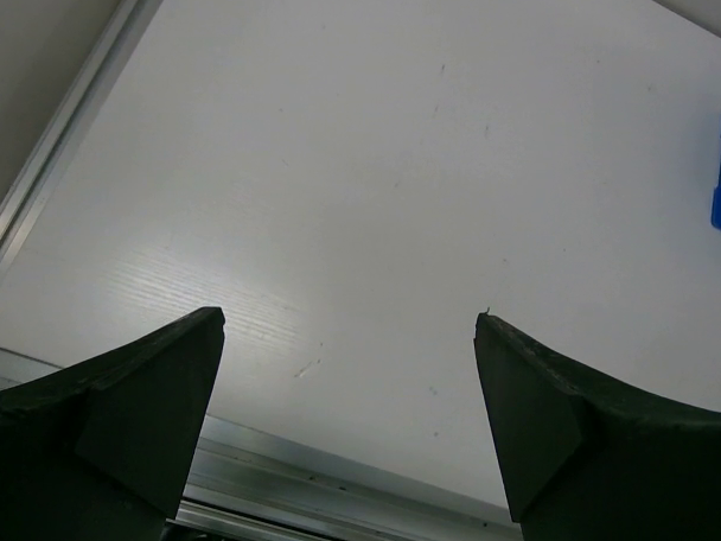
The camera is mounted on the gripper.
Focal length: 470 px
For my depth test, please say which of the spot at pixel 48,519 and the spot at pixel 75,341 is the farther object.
the spot at pixel 75,341
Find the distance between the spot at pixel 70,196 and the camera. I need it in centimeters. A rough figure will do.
approx. 41 centimeters
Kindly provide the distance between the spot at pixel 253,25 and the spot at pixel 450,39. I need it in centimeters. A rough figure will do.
approx. 22 centimeters
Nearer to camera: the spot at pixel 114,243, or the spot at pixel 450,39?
the spot at pixel 114,243
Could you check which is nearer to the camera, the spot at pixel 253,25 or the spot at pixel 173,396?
the spot at pixel 173,396
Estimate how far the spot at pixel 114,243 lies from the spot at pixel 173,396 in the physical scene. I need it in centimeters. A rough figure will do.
approx. 35 centimeters
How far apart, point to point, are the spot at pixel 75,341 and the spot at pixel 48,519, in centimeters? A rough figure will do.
approx. 37 centimeters
